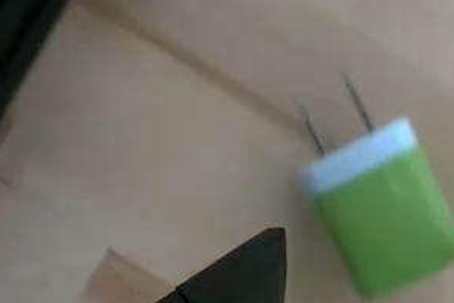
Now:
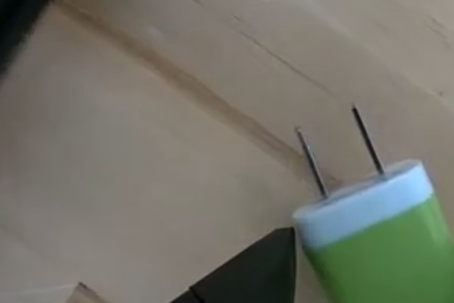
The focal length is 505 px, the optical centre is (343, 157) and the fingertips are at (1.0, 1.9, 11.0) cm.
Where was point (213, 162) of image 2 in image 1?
[222, 132]
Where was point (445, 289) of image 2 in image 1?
[432, 226]
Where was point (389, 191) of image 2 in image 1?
[379, 144]
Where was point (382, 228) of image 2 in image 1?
[374, 175]
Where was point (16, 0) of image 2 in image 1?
out of view
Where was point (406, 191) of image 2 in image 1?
[394, 143]
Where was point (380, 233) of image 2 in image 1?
[372, 179]
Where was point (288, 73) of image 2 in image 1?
[285, 49]
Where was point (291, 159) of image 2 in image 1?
[291, 125]
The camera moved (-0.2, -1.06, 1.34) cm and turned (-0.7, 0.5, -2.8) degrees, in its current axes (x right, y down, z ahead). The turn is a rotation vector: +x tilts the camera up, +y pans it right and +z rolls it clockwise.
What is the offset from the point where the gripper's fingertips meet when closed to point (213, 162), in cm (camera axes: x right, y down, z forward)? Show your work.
In image 1: (222, 132)
Lens distortion: small
With the camera's turn undone = (222, 132) rotated by (0.7, -0.5, 2.8) degrees = (219, 120)
Parallax in y = 120 - 162 = -42 px
Pixels from centre = 120 - 157 = -37 px
Depth = (focal length × move down - pixels from centre × move ahead) / parallax = (505 × (-1.06) - (-37) × 1.34) / (-42) = (-535.3 - (-49.58)) / (-42) = -485.72 / (-42) = 11.6 cm
Right of the camera = (x - centre x) × depth / focal length = (213 - 343) × 11.6 / 505 = -3.0 cm
Down from the camera = (y - centre y) × depth / focal length = (162 - 157) × 11.6 / 505 = 0.1 cm
Offset = (right, down, depth) - fingertips = (-3.0, 0.1, 11.6) - (1.0, 1.9, 11.0) = (-4.0, -1.8, 0.6) cm
Is that point where the fingertips would close? maybe
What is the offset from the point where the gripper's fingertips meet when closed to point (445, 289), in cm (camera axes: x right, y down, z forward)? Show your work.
In image 1: (432, 226)
Lens distortion: small
With the camera's turn undone = (432, 226) rotated by (0.7, -0.5, 2.8) degrees = (424, 224)
Parallax in y = 224 - 289 = -65 px
Pixels from centre = 224 - 157 = 67 px
Depth = (focal length × move down - pixels from centre × move ahead) / parallax = (505 × (-1.06) - 67 × 1.34) / (-65) = (-535.3 - 89.78) / (-65) = -625.08 / (-65) = 9.6 cm
Right of the camera = (x - centre x) × depth / focal length = (445 - 343) × 9.6 / 505 = 1.9 cm
Down from the camera = (y - centre y) × depth / focal length = (289 - 157) × 9.6 / 505 = 2.5 cm
Offset = (right, down, depth) - fingertips = (1.9, 2.5, 9.6) - (1.0, 1.9, 11.0) = (0.9, 0.6, -1.4) cm
Is that point where the fingertips would close? yes
